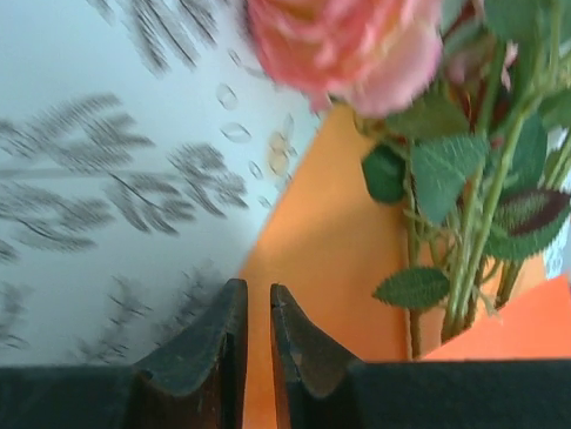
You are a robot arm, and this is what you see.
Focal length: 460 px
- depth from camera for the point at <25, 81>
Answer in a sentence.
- The camera is separated from the point at <25, 81> by 92 millimeters.
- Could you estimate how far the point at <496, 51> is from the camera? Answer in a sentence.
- The distance from the camera to the point at <496, 51> is 152 millimeters.
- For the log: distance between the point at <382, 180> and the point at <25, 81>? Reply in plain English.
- Straight-line distance, the point at <382, 180> to the point at <25, 81>: 157 millimeters.
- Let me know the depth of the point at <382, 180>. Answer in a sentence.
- The estimated depth of the point at <382, 180> from the camera is 214 millimeters.
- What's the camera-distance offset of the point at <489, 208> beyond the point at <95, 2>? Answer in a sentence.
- The depth offset of the point at <489, 208> relative to the point at <95, 2> is 74 millimeters.
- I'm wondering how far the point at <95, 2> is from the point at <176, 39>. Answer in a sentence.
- A straight line from the point at <176, 39> to the point at <95, 2> would be 23 millimeters long.
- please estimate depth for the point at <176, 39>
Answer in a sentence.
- Relative to the camera, the point at <176, 39> sits at a depth of 119 millimeters.
